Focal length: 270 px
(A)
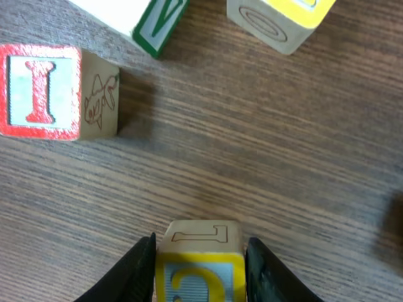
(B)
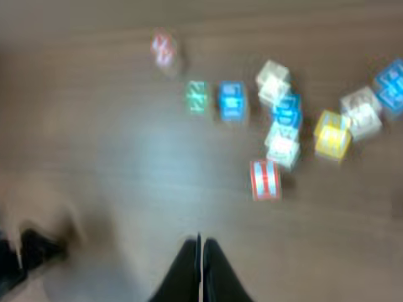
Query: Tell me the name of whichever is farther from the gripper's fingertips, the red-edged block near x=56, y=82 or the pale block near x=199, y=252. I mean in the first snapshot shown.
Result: red-edged block
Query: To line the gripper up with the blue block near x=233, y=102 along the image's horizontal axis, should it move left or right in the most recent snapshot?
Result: right
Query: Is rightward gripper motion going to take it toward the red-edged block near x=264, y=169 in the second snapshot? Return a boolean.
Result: true
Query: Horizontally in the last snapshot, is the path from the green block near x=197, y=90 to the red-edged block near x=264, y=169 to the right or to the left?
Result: right
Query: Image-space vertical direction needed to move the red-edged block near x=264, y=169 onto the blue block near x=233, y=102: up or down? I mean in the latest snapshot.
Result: up
